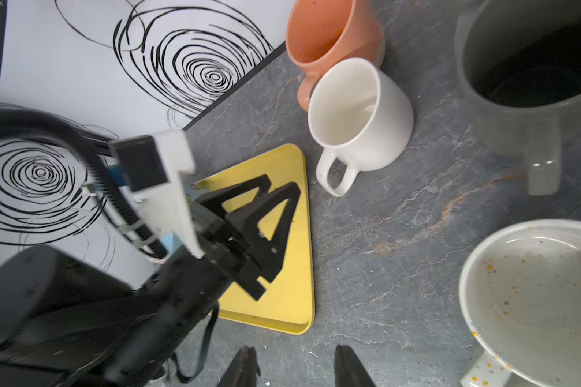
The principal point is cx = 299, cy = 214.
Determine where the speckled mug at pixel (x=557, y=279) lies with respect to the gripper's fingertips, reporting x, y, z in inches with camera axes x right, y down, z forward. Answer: (8.2, -0.2, 3.9)
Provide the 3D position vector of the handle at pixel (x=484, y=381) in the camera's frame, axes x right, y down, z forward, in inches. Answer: (4.8, 3.9, 6.3)
